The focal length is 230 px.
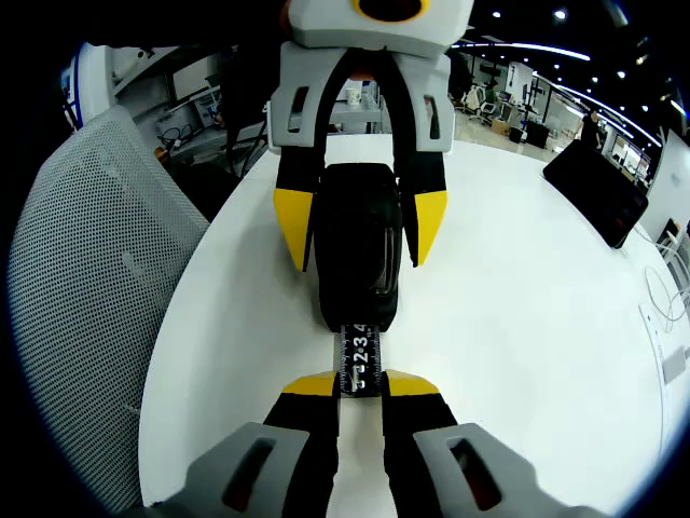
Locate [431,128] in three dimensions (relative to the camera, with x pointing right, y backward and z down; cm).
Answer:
(4.2, -10.3, -7.3)

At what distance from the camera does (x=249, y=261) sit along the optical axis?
0.19m

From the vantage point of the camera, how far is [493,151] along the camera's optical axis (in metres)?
0.39

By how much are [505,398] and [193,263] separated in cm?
28.4

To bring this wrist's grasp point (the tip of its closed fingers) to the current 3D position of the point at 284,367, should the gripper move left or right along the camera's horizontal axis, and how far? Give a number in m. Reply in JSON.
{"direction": "left", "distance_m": 0.048}

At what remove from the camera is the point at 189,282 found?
0.565 ft

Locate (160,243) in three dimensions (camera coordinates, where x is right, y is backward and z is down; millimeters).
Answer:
(-208, -178, -23)

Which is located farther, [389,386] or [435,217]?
[435,217]

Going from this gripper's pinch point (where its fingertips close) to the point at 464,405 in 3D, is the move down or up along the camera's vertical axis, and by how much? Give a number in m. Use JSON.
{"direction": "down", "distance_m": 0.022}

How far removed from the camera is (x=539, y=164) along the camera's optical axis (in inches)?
15.21

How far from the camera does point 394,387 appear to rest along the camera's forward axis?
0.08m

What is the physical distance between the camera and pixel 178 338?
13.5cm

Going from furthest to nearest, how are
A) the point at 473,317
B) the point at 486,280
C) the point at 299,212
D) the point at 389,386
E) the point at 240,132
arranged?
the point at 240,132
the point at 486,280
the point at 473,317
the point at 299,212
the point at 389,386

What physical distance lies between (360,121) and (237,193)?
2.377 feet

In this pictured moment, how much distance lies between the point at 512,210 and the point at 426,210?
0.20 m

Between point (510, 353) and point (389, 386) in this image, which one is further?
point (510, 353)

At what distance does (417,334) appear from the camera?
0.463ft

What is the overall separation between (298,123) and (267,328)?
128 millimetres

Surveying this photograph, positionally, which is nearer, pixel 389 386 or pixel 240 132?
pixel 389 386

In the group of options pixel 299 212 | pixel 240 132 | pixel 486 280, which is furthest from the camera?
pixel 240 132

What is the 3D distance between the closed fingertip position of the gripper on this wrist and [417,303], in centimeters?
6.2

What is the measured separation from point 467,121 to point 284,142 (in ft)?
15.60

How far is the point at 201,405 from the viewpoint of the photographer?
10.4 cm

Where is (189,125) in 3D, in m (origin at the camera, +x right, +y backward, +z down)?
(-0.989, -0.905, -0.830)

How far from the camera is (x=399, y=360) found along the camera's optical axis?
0.13 meters

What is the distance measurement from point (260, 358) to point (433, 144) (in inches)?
6.49

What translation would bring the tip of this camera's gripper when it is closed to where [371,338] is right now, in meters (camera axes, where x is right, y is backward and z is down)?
(0.006, -0.003, -0.019)
